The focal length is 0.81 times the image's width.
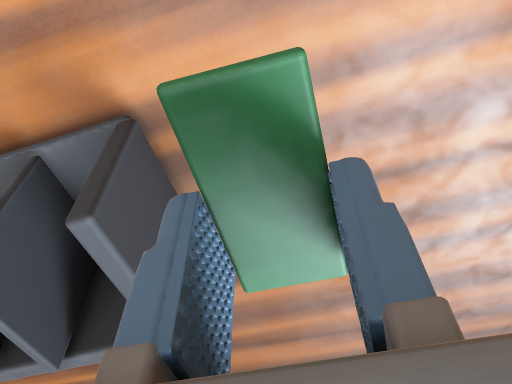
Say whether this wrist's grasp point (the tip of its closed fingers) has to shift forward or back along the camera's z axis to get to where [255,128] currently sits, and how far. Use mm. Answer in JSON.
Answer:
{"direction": "back", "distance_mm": 23}

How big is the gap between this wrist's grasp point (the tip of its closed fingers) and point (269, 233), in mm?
4

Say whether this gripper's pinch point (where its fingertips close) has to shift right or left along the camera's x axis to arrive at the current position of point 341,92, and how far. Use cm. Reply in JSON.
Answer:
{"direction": "right", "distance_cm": 4.2}

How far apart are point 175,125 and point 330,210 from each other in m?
0.052

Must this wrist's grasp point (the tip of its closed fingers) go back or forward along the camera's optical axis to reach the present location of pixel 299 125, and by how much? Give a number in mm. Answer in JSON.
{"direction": "back", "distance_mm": 23}

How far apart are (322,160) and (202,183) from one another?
0.035 meters

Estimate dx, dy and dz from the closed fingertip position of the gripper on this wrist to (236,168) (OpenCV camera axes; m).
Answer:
(-0.012, -0.016, -0.015)

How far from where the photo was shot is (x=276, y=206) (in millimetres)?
124

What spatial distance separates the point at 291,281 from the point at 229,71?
7.8 cm

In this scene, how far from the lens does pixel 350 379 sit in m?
0.061

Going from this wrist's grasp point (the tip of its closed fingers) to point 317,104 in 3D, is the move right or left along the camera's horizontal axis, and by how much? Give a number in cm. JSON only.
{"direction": "right", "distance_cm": 2.9}

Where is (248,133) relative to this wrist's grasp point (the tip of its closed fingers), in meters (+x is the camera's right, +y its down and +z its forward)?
(-0.008, -0.025, -0.022)

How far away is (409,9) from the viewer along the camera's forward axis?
0.210 meters

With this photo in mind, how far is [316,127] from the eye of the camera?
10.8 cm

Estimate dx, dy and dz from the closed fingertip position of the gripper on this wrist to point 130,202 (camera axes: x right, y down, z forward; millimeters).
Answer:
(-68, -5, 74)

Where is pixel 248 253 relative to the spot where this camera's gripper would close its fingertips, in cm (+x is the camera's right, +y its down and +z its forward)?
(-0.9, 1.1, 0.6)

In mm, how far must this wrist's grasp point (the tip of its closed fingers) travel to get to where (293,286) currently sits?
223

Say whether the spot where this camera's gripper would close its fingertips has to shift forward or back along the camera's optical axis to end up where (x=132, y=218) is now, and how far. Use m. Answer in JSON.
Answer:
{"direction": "forward", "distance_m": 0.072}

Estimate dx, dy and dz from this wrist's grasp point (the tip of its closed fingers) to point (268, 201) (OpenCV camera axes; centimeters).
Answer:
(-0.3, -0.7, -0.8)

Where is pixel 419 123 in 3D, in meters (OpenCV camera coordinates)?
(0.098, -0.041, 0.250)
